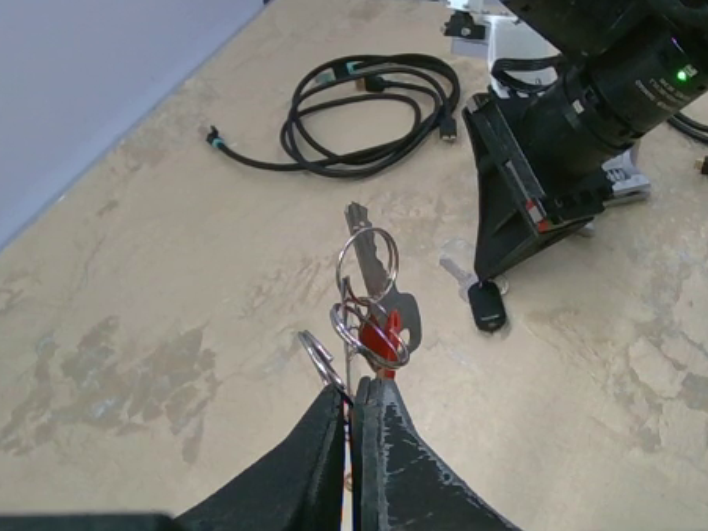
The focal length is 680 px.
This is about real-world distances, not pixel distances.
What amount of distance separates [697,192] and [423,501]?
48.6 cm

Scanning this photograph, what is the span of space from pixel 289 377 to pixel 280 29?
512 millimetres

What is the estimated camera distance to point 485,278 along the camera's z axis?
46.9cm

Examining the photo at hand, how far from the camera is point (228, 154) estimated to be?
0.67 m

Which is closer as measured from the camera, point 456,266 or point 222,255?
point 456,266

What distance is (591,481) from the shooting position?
372 mm

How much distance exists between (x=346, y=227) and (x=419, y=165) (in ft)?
0.29

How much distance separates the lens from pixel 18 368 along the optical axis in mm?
556

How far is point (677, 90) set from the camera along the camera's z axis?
1.106ft

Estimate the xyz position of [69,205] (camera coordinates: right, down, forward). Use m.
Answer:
(-0.283, -0.060, 0.694)

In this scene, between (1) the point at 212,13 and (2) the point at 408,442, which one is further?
(1) the point at 212,13

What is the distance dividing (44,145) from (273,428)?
443 mm

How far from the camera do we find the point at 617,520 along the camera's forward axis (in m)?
0.35

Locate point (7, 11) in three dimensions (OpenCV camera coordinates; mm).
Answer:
(-325, -238, 657)

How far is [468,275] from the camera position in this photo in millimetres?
496

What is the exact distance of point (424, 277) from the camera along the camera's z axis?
1.658 feet

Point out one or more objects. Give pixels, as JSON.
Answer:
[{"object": "keyring", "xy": [366, 263]}, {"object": "red-headed key", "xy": [388, 341]}]

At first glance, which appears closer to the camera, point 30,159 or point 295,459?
point 295,459
